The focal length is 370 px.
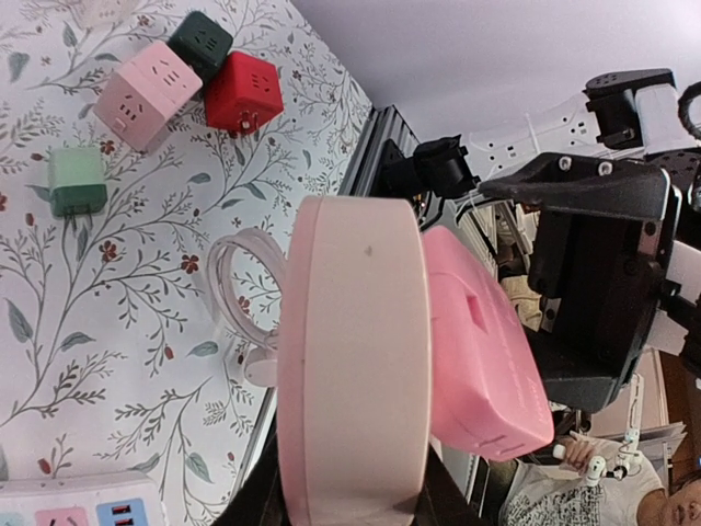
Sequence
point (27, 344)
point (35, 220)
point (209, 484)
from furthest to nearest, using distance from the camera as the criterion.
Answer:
point (209, 484)
point (35, 220)
point (27, 344)

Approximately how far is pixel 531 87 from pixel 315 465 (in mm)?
765

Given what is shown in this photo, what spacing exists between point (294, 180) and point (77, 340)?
294 mm

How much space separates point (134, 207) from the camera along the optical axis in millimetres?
268

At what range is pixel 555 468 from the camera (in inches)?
34.91

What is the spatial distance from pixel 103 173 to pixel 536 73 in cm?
71.2

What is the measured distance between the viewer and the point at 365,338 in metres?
0.064

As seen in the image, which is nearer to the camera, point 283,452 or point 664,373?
point 283,452

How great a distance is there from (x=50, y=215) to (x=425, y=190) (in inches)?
19.22

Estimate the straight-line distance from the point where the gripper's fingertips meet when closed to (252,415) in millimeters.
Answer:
248

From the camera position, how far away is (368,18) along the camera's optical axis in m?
0.561

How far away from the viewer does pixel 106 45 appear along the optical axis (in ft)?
0.861

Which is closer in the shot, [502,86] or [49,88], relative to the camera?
[49,88]

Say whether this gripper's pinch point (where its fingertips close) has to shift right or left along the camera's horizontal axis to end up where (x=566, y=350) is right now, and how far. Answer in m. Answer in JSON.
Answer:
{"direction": "right", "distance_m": 0.103}

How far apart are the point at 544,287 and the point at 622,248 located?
0.148ft

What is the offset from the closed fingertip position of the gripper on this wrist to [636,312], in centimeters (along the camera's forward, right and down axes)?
(2.9, 11.9, -3.0)

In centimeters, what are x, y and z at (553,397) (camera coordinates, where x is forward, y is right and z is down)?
(12.6, 8.2, 5.5)

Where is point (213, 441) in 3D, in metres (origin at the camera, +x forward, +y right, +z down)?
(0.271, -0.111, 0.151)

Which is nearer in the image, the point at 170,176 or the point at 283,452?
the point at 283,452

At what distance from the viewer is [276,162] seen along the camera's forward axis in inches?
16.27

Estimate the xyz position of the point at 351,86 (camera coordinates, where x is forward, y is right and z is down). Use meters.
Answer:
(0.600, 0.007, -0.296)

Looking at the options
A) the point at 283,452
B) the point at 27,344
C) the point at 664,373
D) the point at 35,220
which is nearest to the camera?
the point at 283,452

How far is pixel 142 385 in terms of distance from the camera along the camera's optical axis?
240mm

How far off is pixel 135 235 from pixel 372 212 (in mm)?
253

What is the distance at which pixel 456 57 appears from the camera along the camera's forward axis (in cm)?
60.2

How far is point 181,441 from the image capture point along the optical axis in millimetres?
250

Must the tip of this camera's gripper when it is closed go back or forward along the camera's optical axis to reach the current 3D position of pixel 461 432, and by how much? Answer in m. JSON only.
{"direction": "back", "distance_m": 0.017}
